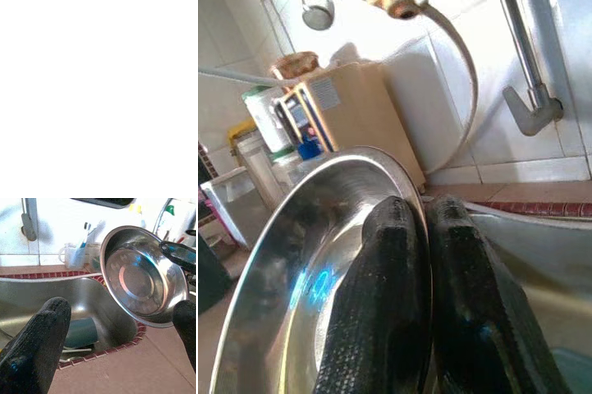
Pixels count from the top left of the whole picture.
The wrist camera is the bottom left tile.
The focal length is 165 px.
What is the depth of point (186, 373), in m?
0.267
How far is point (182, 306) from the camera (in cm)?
9.5
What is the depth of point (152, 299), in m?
0.234
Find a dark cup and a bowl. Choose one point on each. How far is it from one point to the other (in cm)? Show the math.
Dark cup: at (79, 332), depth ≈ 44.2 cm
Bowl: at (141, 275), depth ≈ 24.3 cm
Gap across the image ≈ 18.3 cm
Depth gap = 44.2 − 24.3 = 19.9 cm
Straight-line distance = √(gap across the image² + depth gap²) = √(18.3² + 19.9²) = 27.0 cm
